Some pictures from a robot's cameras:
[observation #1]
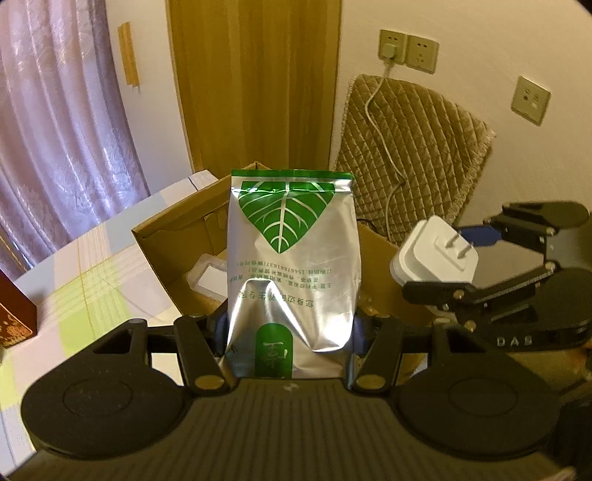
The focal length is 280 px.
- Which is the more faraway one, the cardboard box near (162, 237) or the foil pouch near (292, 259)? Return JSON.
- {"result": "cardboard box"}
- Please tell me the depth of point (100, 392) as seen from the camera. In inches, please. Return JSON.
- {"result_in": 2}
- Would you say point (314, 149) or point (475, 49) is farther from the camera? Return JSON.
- {"result": "point (314, 149)"}
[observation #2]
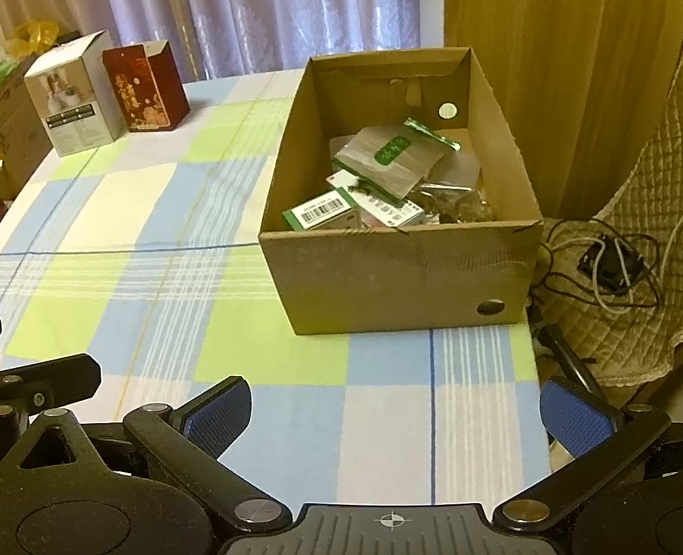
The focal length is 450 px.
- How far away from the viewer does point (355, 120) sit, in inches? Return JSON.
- {"result_in": 24}
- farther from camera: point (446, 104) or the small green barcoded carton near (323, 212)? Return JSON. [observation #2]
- {"result": "point (446, 104)"}
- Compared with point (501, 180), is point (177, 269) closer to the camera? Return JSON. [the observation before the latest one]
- {"result": true}
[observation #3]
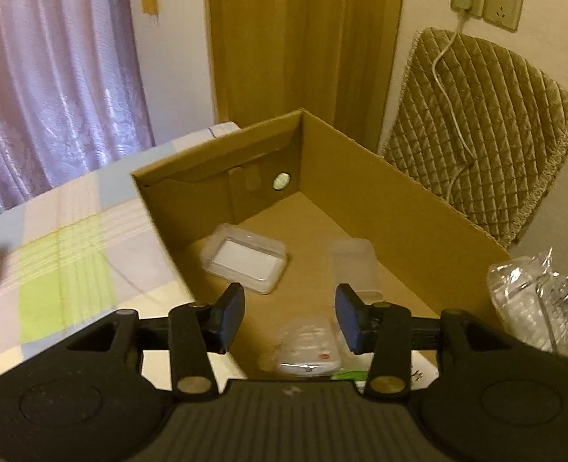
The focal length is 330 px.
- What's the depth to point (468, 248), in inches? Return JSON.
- {"result_in": 10}
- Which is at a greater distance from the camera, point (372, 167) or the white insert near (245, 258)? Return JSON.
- {"result": "white insert near (245, 258)"}
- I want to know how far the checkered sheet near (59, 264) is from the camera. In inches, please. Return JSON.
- {"result_in": 14}
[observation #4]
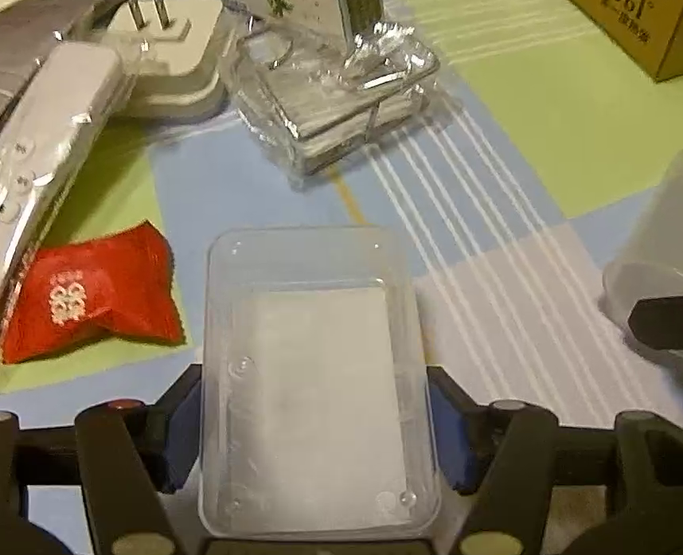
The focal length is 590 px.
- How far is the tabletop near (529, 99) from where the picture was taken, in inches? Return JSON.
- {"result_in": 10}
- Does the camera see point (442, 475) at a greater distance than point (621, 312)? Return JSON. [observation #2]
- {"result": false}
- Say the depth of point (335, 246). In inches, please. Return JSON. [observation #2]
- {"result_in": 13}
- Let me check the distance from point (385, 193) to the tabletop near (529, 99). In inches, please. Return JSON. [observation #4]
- {"result_in": 3}
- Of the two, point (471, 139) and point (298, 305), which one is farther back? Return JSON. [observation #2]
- {"result": "point (471, 139)"}
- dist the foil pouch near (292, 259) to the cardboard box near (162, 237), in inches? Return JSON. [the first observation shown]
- {"result_in": 11}
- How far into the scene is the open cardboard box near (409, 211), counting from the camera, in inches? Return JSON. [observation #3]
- {"result_in": 12}
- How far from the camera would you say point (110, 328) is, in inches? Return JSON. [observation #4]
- {"result_in": 7}
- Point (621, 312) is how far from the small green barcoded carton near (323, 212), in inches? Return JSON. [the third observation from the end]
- {"result_in": 26}
